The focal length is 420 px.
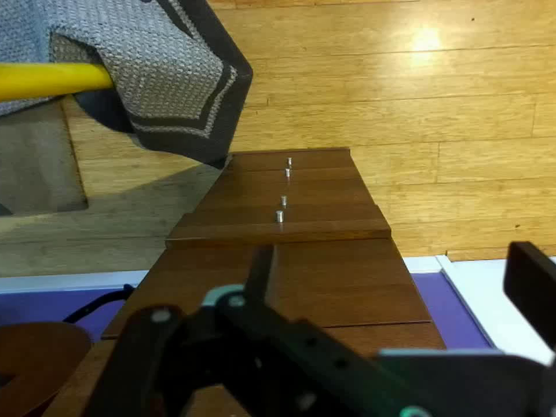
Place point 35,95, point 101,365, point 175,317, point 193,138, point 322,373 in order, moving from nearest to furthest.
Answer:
1. point 322,373
2. point 175,317
3. point 101,365
4. point 35,95
5. point 193,138

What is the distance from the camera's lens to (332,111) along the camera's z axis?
134.3 centimetres

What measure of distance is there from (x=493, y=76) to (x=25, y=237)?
1.598 m

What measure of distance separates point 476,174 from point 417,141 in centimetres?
23.3

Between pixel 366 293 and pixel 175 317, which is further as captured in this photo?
pixel 366 293

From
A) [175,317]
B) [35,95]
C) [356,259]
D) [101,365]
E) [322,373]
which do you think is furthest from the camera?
[35,95]

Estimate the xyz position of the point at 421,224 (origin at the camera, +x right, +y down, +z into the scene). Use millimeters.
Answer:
(499, 55, 1438)

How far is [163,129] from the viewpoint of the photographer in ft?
3.983

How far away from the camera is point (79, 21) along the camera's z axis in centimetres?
102.4

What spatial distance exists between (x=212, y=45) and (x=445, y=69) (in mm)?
693

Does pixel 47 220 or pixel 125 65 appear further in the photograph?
pixel 47 220

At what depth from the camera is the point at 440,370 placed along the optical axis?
0.291 ft

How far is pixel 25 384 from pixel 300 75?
1.032m

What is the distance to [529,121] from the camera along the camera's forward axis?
4.231ft

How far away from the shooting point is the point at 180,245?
27.06 inches

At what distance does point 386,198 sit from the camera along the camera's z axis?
1419mm

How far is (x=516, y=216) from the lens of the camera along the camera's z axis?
1408 mm

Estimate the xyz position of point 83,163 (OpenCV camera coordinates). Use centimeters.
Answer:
(-60.2, -14.2, 137.7)

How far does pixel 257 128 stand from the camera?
138.1 cm

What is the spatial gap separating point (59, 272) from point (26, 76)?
903mm

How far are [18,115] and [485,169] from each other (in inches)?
57.68

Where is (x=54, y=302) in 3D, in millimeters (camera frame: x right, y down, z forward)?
(-705, 297, 1405)

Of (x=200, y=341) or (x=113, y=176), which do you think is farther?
(x=113, y=176)
